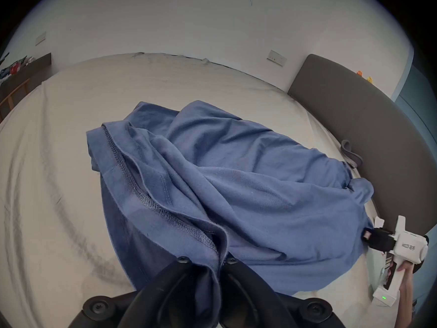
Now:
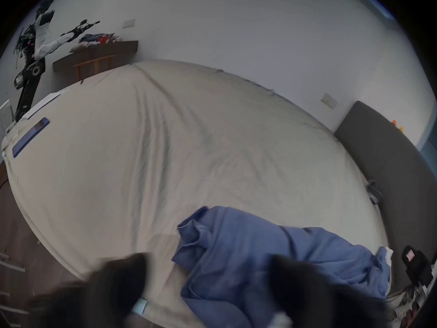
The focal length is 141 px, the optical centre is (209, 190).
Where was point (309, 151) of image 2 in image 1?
hidden
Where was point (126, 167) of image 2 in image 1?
out of view
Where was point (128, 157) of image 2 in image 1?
out of view
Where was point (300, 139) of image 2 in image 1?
[247, 113]
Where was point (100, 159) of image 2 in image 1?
out of view
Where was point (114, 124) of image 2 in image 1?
out of view
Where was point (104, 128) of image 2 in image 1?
out of view
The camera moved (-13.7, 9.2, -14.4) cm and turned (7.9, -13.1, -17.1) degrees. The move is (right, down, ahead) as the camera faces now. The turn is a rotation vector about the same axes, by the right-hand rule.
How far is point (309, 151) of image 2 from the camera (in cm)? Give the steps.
Match in image 1: hidden, so can't triangulate
Depth by eye: about 40.2 cm
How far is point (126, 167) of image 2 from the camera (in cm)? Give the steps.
Match in image 1: out of view, so can't triangulate
Depth by eye: about 18.8 cm
